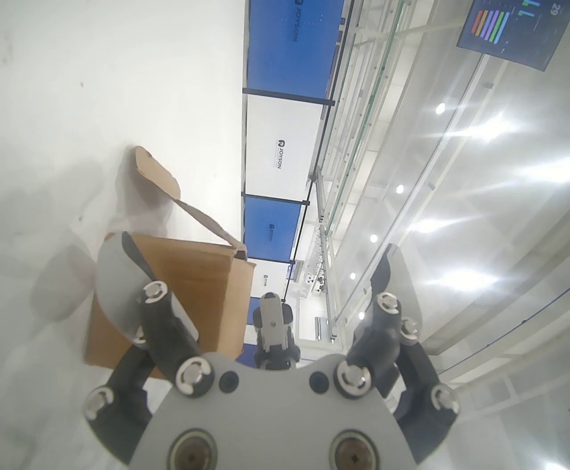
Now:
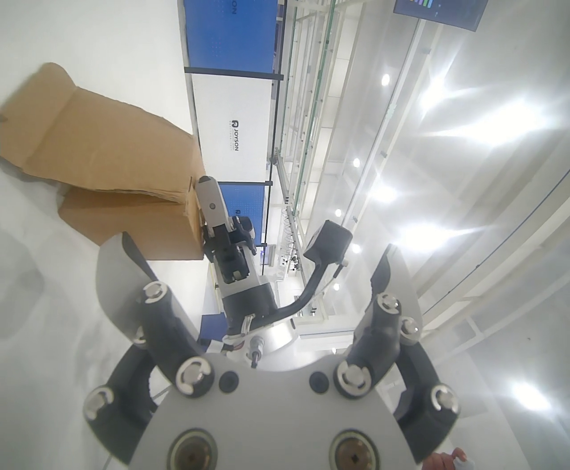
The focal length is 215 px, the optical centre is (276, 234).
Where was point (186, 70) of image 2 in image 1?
[243, 91]
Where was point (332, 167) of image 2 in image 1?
[373, 191]
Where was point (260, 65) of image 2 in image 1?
[313, 89]
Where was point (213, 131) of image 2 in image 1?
[260, 148]
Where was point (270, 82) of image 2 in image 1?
[322, 105]
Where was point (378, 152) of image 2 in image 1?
[426, 182]
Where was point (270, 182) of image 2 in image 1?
[307, 202]
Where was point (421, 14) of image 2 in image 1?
[486, 49]
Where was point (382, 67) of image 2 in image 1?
[438, 96]
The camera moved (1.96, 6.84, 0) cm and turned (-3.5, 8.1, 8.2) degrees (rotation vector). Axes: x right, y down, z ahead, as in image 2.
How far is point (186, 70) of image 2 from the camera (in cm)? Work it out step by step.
Match in image 1: (243, 91)
Lens distortion: too large to triangulate
Depth by eye ≈ 234.9 cm
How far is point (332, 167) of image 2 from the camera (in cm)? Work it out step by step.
Match in image 1: (373, 191)
Lens distortion: small
Without the rotation = (373, 191) rotated by (3.5, -8.1, -8.2) degrees = (332, 169)
Shift in y = 169 − 167 = 2 px, too small to triangulate
Depth by eye ≈ 670.6 cm
